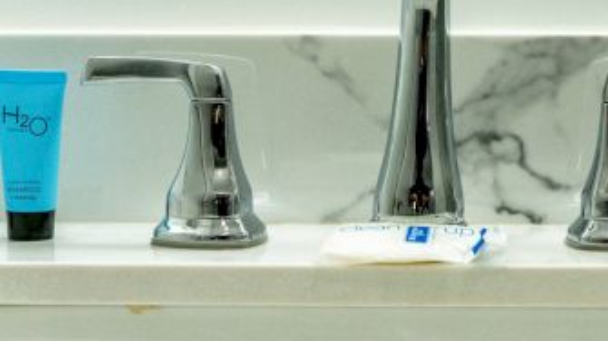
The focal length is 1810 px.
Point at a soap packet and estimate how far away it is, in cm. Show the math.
Position in the image: (409, 243)
Edges: (322, 245), (505, 242)
Size in pixels = √((505 - 322)² + (245 - 242)²) = 183 px
Real size ≈ 8.5 cm
Distance = focal length × real size / size in pixels = 1810 × 8.5 / 183 = 84.1 cm
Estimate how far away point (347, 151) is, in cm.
94.4
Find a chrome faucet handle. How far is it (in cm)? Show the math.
Position in the image: (204, 156)
Edges: (158, 58), (233, 245)
Size in pixels = √((233 - 158)² + (245 - 58)²) = 201 px
Real size ≈ 9.8 cm
Distance = focal length × real size / size in pixels = 1810 × 9.8 / 201 = 88.2 cm
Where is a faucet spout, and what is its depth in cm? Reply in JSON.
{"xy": [423, 40], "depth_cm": 89.4}
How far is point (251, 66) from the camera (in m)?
0.95
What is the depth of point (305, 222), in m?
0.94
